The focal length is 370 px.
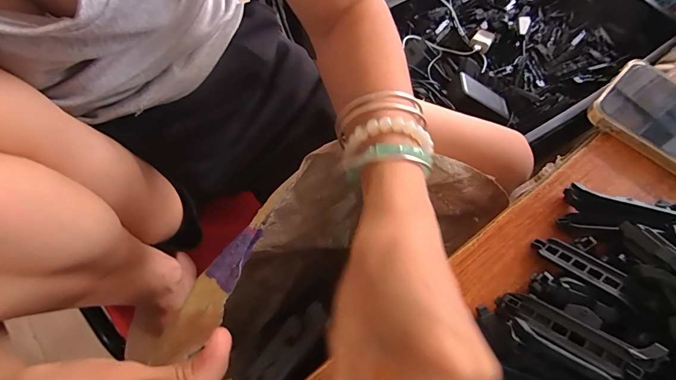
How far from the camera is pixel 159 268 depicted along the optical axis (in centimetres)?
35.5

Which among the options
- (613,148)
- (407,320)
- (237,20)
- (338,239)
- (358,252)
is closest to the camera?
(407,320)

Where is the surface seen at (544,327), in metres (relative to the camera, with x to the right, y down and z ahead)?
(0.122, 0.081, 0.215)

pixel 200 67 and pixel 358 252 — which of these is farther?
pixel 200 67

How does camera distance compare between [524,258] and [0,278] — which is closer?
[0,278]

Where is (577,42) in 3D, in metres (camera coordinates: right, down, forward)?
(0.530, -0.324, 0.830)

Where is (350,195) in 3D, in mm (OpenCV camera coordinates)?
(14, 7, 410)

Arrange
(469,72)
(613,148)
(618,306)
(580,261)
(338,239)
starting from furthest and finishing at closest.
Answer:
(469,72)
(338,239)
(613,148)
(580,261)
(618,306)

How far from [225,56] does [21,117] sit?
0.593 feet

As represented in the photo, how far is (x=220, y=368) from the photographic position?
0.545 feet

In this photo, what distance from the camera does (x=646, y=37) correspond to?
0.83 m

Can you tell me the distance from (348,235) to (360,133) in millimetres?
228

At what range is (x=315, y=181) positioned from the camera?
1.188 ft

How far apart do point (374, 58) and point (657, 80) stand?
250 mm

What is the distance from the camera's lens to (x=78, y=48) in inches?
7.93

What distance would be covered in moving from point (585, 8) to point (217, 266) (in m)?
1.01

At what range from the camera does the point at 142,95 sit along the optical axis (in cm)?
29.5

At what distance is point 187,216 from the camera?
391 millimetres

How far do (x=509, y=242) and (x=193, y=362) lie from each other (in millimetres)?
214

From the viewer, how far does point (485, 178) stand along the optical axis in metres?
0.32

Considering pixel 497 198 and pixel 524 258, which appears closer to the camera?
pixel 524 258

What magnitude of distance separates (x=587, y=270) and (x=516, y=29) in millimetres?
727

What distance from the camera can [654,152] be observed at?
0.29 m
